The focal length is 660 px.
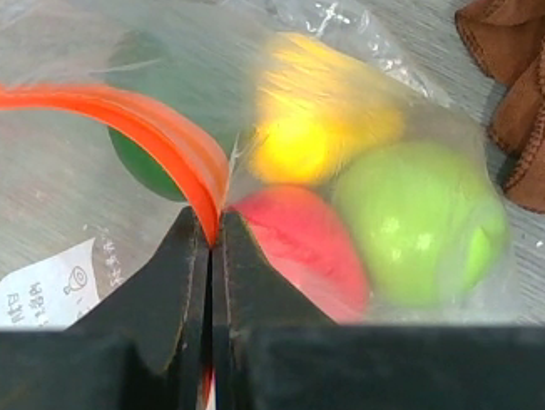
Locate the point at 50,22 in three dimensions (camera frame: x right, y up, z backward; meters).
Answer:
(-0.130, 0.107, -0.370)

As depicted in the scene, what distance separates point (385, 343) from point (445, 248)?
27.1 cm

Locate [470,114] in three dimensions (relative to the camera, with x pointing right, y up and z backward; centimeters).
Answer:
(10.7, 5.0, -36.3)

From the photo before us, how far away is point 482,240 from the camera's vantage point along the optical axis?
306mm

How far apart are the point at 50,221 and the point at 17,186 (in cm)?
3.0

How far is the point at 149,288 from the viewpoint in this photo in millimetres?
97

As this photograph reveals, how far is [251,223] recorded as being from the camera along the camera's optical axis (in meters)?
0.293

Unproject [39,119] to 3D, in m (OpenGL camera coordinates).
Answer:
(-0.138, 0.050, -0.377)

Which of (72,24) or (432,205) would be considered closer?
(432,205)

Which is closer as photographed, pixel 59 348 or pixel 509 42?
pixel 59 348

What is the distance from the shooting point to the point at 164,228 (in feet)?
1.222

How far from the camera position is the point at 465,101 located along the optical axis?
36.3 centimetres

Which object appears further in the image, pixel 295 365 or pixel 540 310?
pixel 540 310

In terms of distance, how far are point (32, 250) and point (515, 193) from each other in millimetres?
266

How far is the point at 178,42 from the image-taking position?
36.0cm

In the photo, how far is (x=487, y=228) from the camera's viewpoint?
1.013ft

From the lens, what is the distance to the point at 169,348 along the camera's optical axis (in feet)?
0.242

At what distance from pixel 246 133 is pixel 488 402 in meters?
0.279

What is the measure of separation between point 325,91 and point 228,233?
0.691ft

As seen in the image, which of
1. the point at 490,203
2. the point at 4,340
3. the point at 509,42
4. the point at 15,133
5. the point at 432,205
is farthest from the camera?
the point at 15,133

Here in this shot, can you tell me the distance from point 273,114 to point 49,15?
0.161 m

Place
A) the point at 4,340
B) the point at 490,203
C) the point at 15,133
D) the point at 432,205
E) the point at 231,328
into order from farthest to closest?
the point at 15,133 > the point at 490,203 > the point at 432,205 > the point at 231,328 > the point at 4,340

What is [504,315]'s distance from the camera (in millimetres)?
362
